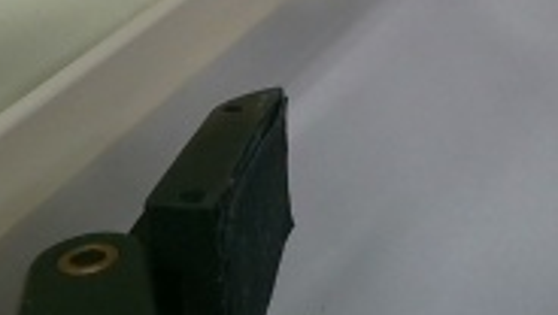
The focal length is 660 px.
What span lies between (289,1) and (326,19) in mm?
13

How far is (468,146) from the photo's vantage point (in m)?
0.189

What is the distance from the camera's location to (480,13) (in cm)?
21.5

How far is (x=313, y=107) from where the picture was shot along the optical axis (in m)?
0.188

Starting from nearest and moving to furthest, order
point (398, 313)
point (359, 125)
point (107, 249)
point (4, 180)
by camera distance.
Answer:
1. point (107, 249)
2. point (4, 180)
3. point (398, 313)
4. point (359, 125)

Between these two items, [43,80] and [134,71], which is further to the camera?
[43,80]

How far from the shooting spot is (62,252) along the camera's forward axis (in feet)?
0.256

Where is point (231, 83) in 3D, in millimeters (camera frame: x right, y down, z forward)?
(-12, -21, 188)

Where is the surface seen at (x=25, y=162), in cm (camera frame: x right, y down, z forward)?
(-4.7, 0.1, 13.4)

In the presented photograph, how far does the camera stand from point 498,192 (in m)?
0.183

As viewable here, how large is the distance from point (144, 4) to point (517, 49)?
0.118m

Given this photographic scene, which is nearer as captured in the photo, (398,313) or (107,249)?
(107,249)

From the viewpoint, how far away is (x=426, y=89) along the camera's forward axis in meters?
0.197

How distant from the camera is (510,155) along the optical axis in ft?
0.621

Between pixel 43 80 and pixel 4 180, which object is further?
pixel 43 80

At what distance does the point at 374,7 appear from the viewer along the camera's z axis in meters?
0.209

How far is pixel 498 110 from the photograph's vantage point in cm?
19.7

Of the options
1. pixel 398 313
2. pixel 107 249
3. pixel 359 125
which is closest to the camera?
pixel 107 249

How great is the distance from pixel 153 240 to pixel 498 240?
0.404 feet

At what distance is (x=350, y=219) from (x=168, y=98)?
58 millimetres

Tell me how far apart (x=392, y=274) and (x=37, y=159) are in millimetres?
86

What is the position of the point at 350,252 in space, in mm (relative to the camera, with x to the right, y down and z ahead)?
(19, 24, 169)

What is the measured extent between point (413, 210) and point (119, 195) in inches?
2.95
